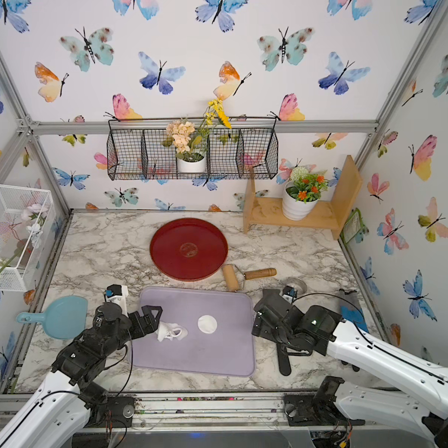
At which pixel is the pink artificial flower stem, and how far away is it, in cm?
(35, 232), 71.7 cm
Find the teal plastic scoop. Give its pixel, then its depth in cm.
(62, 317), 92.1 cm
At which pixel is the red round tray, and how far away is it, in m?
(187, 249), 1.105 m
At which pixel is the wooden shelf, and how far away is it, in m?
(268, 212), 1.130 m
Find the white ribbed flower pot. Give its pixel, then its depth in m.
(293, 210), 1.059 m
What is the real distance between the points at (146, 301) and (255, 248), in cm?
46.9
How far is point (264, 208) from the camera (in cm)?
114.6
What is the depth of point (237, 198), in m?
1.210
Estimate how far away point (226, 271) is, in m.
1.018
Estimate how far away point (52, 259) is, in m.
1.131
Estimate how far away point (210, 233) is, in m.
1.162
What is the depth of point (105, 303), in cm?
63.5
